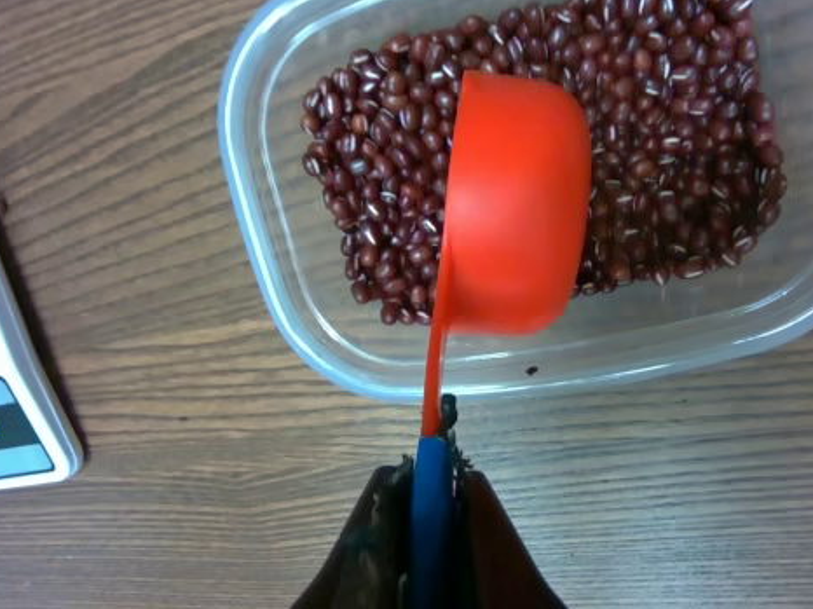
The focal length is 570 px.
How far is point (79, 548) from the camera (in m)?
0.312
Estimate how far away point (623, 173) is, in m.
0.177
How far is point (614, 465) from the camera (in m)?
0.224
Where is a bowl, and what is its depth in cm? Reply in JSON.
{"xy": [784, 301], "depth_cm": 13.2}
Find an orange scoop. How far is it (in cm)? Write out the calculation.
Location: (519, 173)
Edge pixels: (442, 252), (577, 269)
Span in the image = √((577 − 442)² + (269 − 252)²) = 136 px
True span ≈ 3.0 cm
Depth = focal length × true span ÷ span in the image = 570 × 3.0 ÷ 136 = 12.6 cm
